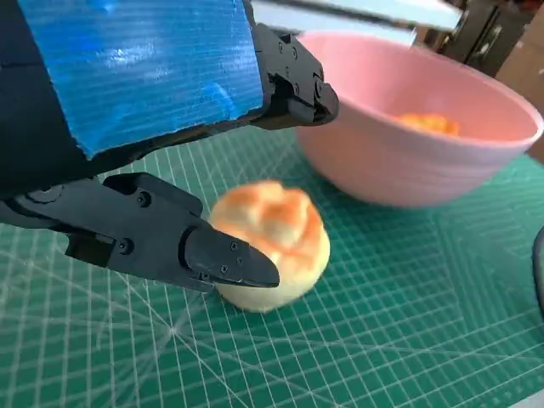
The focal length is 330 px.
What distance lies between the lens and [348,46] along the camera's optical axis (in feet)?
0.987

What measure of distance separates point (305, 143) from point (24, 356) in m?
0.202

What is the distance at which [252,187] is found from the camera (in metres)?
0.195

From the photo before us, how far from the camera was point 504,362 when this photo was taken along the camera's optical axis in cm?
19.9

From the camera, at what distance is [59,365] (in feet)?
0.483

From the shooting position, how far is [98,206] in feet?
0.240

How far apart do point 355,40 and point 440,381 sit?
27.5 cm

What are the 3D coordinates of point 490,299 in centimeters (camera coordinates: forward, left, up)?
(23.4, -15.5, -6.6)

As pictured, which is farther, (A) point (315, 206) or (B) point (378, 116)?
(A) point (315, 206)

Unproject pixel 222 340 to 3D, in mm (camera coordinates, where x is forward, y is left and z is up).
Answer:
(172, 25, -70)

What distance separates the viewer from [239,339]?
0.572 feet

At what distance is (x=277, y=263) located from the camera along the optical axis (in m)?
0.171

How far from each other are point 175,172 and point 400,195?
168mm

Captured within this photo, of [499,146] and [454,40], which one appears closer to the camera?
[499,146]

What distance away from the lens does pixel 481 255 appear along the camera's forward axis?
10.54 inches

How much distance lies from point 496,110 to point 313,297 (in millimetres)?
221

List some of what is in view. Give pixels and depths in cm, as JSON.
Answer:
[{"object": "roll", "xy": [272, 242], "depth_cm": 17.6}, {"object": "bowl", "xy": [408, 127], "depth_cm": 18.2}]

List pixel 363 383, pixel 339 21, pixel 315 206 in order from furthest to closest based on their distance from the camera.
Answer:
1. pixel 339 21
2. pixel 315 206
3. pixel 363 383
